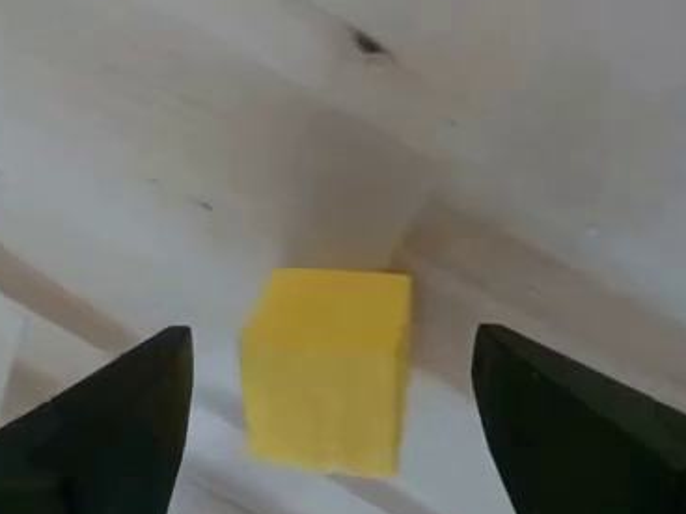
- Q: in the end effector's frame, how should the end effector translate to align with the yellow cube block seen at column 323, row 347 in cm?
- left: 0.3 cm, up: 0.4 cm
